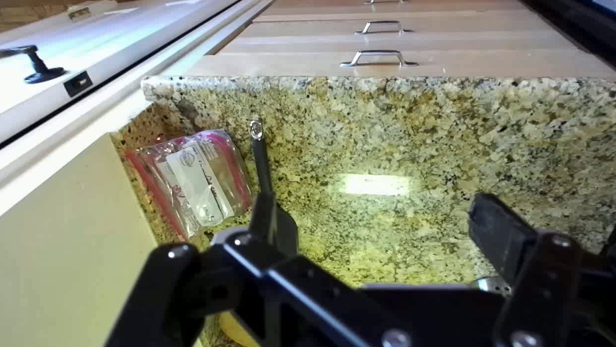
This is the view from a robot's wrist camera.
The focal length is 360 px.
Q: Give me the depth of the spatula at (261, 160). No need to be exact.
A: Roughly 63 cm.
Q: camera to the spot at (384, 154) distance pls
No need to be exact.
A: Roughly 59 cm.
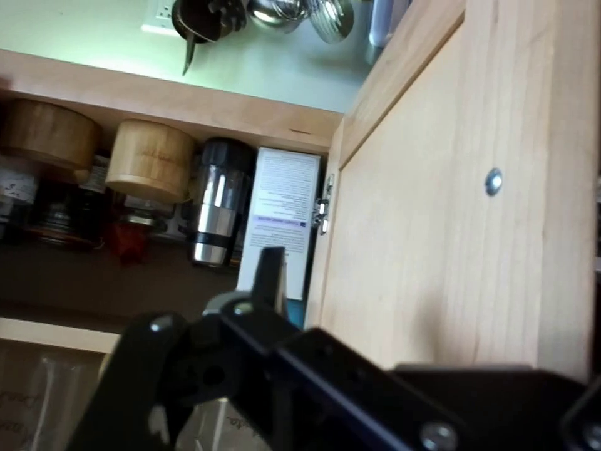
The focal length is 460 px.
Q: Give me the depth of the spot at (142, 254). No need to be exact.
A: Roughly 67 cm.
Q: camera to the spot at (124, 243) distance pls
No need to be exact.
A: Roughly 65 cm.
